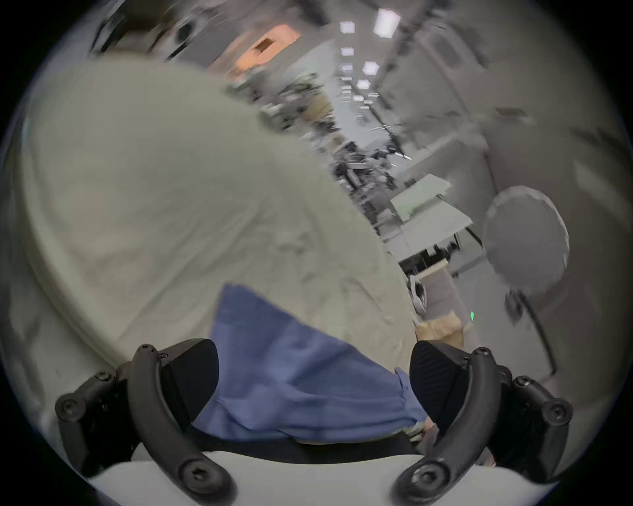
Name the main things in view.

Gripper jaws, blue cloth, pale fabric-covered surface, white tables, ceiling lights

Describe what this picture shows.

A wide-angle view from a gripper shows a blue cloth between dark jaws, over a large pale fabric-covered surface in a long, cluttered indoor room with ceiling lights.

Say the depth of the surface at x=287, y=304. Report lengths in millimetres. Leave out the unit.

229

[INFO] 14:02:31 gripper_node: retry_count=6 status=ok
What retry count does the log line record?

The log line records a retry count of 6.

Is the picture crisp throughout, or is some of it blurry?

Some of it is blurry

